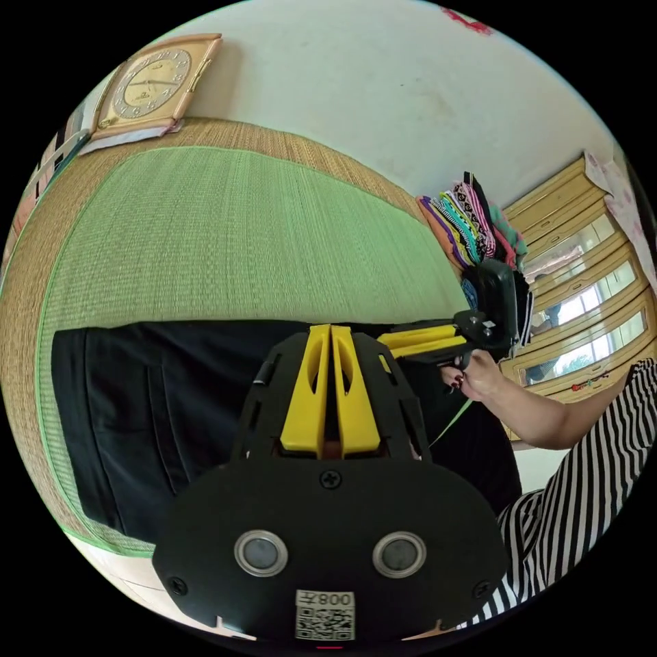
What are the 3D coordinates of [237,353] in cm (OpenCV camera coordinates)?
(-11.0, 2.1, 20.6)

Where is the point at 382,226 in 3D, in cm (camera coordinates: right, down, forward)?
(15.0, -32.9, 51.8)

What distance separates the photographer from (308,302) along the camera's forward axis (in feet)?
0.964

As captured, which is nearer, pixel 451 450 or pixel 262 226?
pixel 262 226

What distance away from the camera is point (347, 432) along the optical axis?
6.5 cm

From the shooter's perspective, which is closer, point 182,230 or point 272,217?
point 182,230

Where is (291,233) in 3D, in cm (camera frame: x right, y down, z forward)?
(-7.6, -18.8, 32.2)

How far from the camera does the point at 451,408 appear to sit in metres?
0.390

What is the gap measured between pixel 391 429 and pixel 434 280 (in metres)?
0.649

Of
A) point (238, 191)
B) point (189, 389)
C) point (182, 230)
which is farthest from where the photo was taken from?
point (238, 191)

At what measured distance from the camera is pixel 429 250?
0.662m

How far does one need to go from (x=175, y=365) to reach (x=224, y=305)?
0.098 m

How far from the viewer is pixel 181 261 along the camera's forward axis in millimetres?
205

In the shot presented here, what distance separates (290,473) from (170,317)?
23.5 cm

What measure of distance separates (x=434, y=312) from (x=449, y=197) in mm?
778

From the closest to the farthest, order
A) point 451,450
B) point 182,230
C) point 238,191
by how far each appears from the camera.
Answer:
point 182,230 < point 238,191 < point 451,450

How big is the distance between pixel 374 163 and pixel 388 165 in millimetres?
82

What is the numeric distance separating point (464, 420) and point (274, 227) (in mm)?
655

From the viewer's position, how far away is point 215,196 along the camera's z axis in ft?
0.847

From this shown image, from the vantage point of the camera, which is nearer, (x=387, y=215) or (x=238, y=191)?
(x=238, y=191)

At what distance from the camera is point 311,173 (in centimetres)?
42.4

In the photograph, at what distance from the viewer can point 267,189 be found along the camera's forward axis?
32.6cm

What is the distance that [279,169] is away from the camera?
0.368 meters
